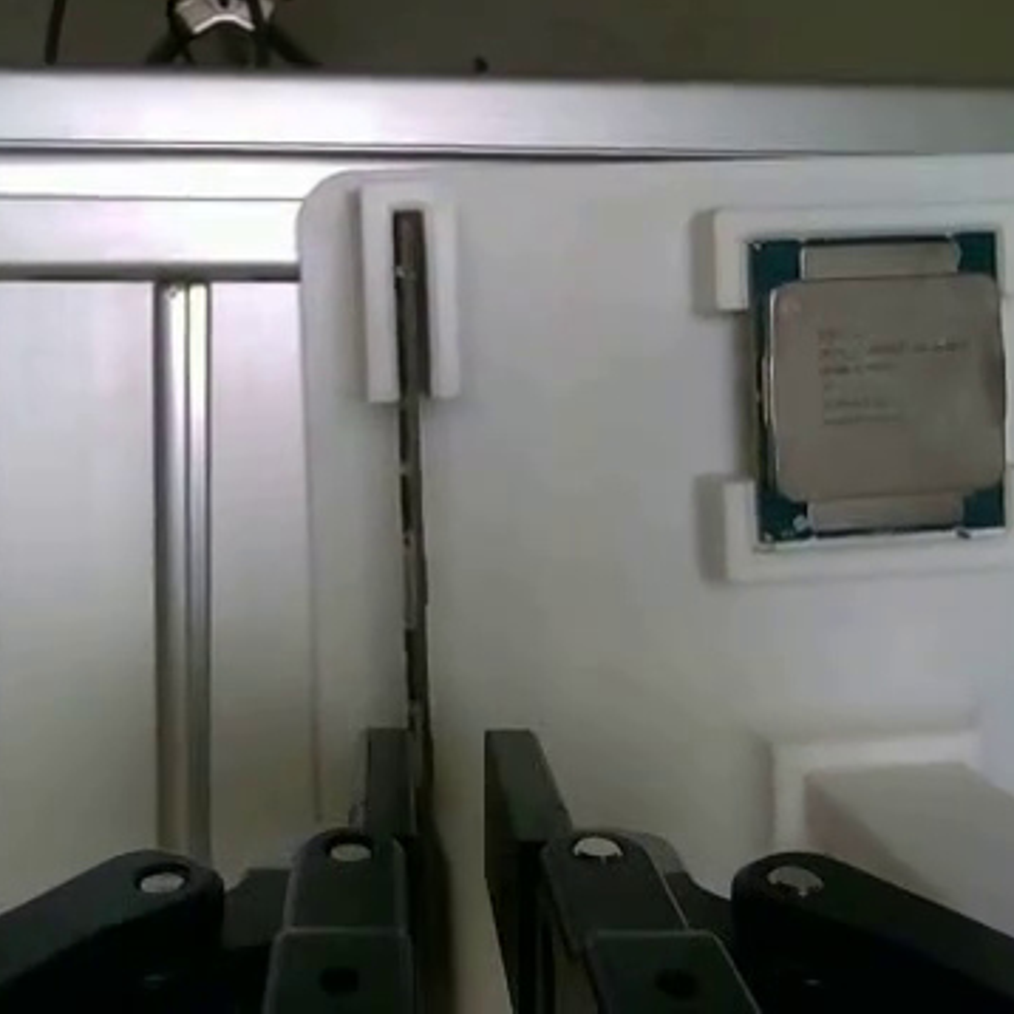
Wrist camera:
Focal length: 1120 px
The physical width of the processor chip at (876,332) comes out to 4.3 cm.
